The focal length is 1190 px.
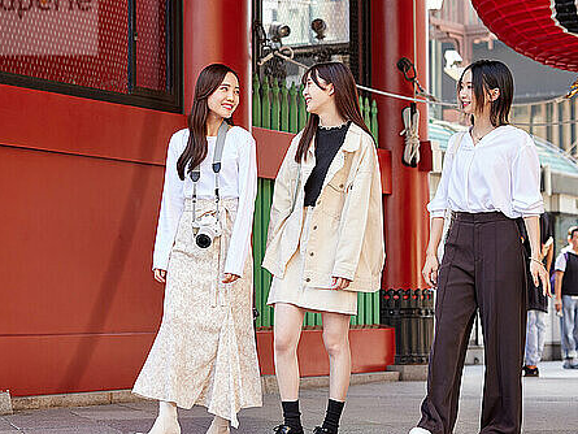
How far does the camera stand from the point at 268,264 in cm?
604

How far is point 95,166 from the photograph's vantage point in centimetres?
912

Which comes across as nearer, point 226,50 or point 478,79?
point 478,79

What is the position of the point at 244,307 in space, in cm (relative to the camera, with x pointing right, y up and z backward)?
(-23, -46, -613)

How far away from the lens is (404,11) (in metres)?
12.6

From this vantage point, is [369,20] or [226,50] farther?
[369,20]

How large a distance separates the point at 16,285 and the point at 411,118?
5.31 m

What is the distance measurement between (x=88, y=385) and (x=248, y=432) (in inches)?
89.5

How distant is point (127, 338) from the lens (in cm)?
925

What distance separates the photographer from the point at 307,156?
19.8ft

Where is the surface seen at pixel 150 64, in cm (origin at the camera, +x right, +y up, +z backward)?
(-115, 126, -984)

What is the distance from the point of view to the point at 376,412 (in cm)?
832

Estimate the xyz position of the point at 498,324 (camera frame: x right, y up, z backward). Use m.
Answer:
(1.03, -0.53, -5.87)

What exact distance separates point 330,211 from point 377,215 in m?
0.25

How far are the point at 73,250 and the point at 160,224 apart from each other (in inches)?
116

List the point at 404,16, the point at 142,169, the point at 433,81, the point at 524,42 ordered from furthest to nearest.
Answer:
1. the point at 433,81
2. the point at 404,16
3. the point at 142,169
4. the point at 524,42

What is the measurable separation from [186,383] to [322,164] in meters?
1.30

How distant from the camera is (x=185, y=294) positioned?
6024 mm

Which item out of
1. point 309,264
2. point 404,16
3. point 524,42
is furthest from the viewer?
point 404,16

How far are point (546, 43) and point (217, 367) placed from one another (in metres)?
3.08

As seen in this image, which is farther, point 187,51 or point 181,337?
point 187,51

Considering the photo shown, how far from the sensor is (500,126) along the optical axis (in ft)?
19.9

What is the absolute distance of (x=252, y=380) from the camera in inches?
238
